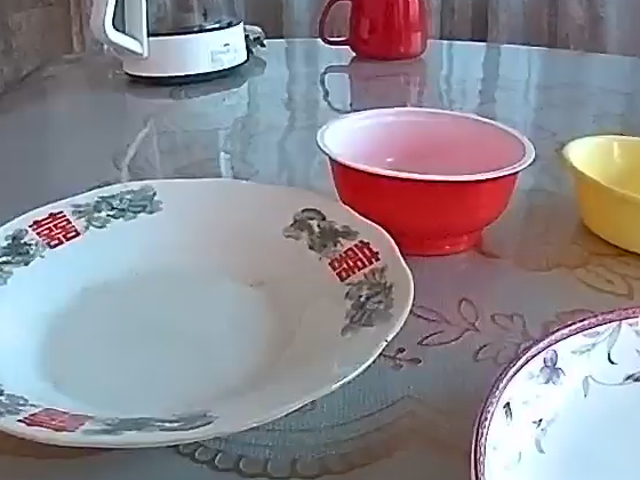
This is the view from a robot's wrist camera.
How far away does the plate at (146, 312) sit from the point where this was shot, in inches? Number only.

12.1

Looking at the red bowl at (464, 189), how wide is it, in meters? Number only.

0.091

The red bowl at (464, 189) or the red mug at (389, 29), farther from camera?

red mug

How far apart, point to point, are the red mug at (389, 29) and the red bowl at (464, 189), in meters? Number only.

0.475

